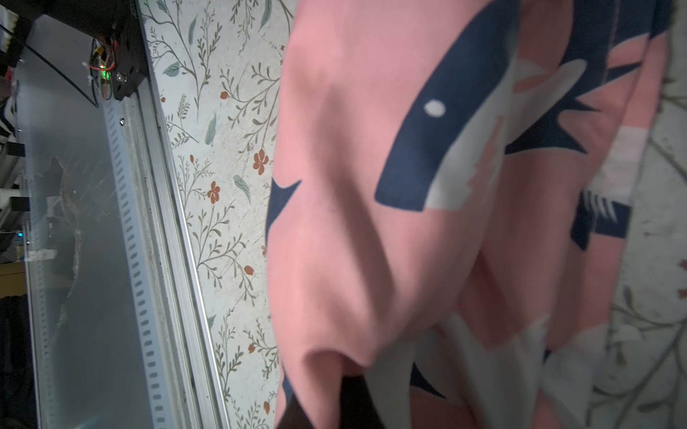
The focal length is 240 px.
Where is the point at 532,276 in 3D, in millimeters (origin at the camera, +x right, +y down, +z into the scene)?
(87, 27, 105)

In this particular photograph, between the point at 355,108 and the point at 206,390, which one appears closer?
the point at 355,108

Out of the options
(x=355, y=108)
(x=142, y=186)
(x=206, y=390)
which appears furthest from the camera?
(x=142, y=186)

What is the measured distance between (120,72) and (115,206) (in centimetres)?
17.0

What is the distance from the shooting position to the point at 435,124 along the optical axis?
6.0cm

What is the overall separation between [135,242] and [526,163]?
0.406 m

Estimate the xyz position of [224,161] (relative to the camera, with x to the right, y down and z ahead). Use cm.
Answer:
(-10.6, -4.5, 23.5)

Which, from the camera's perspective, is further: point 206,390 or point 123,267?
point 123,267

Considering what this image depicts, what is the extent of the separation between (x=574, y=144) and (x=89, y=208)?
56.5cm

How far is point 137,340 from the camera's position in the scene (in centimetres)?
30.6

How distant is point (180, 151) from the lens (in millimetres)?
270

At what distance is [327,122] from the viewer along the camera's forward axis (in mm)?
69

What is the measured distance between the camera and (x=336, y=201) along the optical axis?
0.216 feet

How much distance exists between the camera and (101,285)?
35.8cm

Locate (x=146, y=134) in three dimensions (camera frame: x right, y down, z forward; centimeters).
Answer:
(-23.6, -8.9, 30.3)

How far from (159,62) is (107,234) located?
242 mm

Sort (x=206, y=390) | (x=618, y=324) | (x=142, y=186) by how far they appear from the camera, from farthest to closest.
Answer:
(x=142, y=186) > (x=206, y=390) > (x=618, y=324)

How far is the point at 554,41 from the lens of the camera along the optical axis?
108 mm

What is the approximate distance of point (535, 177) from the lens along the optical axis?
10.9 centimetres

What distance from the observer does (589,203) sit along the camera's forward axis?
104 mm

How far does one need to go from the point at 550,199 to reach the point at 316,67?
113 mm
